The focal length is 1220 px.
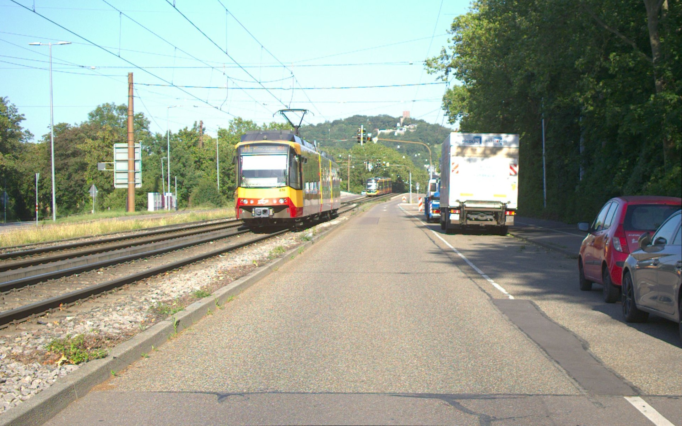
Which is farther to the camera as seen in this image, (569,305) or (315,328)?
(569,305)

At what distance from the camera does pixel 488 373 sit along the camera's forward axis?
10.4 meters

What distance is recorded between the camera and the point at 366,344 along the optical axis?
12.2 m

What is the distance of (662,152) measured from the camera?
133 feet

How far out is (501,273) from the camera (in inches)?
943

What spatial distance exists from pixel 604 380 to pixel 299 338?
3.75 meters

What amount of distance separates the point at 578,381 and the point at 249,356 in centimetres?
309

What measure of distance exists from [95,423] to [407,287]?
1226cm

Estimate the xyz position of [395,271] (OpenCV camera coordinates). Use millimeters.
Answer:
(1122, 1225, 23832)

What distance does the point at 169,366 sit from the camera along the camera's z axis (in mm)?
10541

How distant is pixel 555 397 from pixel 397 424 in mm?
1694

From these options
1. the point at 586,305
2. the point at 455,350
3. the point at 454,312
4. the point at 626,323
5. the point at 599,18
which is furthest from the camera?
the point at 599,18

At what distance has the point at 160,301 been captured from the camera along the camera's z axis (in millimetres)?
16095

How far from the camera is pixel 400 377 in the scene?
396 inches

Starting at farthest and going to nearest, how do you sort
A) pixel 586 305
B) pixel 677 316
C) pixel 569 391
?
1. pixel 586 305
2. pixel 677 316
3. pixel 569 391

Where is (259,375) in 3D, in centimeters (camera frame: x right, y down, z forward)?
(-66, 138, 1012)

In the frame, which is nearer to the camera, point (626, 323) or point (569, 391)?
point (569, 391)

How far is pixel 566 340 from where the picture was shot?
12.8 m

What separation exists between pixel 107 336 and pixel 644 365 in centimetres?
490

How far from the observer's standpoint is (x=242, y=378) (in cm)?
986

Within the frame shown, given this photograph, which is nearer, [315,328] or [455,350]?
[455,350]

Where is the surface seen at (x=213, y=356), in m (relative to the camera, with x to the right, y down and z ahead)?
(-1.14, 1.35, 11.14)

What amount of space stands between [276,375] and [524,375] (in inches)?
83.4
